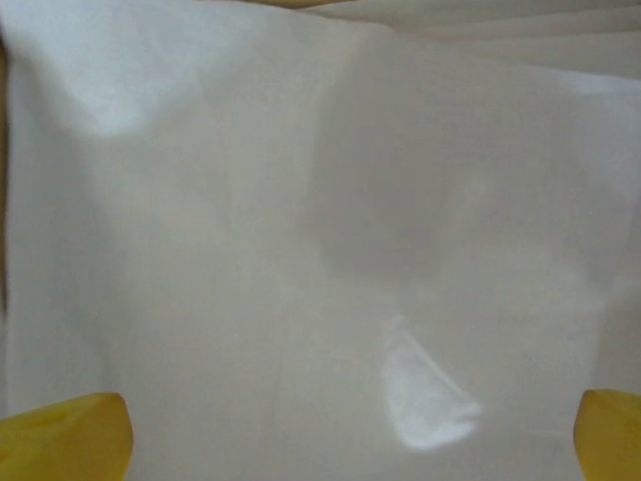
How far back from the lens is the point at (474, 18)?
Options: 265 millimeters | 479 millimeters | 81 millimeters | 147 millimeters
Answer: 147 millimeters
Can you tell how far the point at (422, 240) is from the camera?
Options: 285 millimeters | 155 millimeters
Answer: 155 millimeters
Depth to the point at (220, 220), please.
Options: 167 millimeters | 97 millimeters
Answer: 167 millimeters
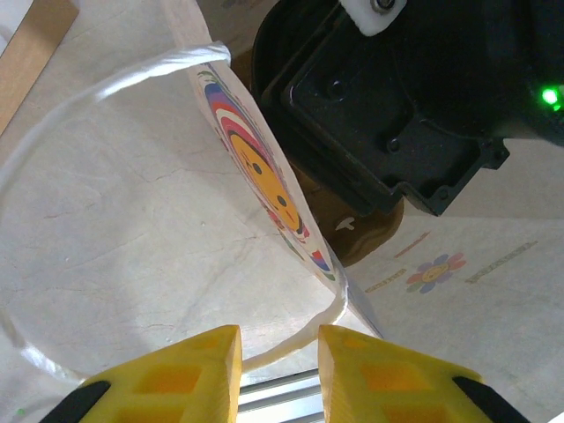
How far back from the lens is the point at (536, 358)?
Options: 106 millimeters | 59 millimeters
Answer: 106 millimeters
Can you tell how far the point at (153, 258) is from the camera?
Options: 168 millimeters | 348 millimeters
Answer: 348 millimeters
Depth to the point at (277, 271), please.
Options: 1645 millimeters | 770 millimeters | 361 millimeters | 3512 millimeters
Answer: 361 millimeters
